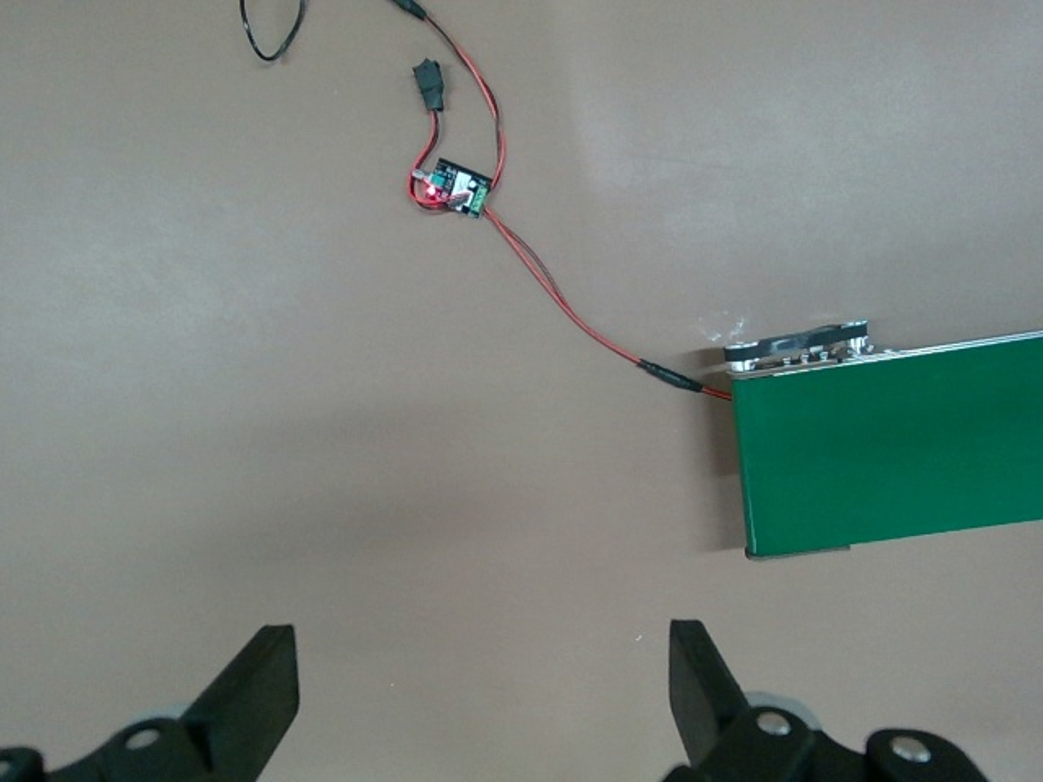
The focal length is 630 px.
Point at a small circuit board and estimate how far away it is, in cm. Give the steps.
Position in the image: (458, 186)
Opposite edges: (428, 176), (485, 199)
Span in pixels = sqrt((485 - 428)^2 + (199 - 176)^2) = 61 px
Physical span: about 5.2 cm
Distance from the camera = focal length * physical span / span in pixels = 630 * 5.2 / 61 = 53.7 cm
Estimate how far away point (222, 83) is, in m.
0.531
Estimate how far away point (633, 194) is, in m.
0.534
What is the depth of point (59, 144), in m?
0.544
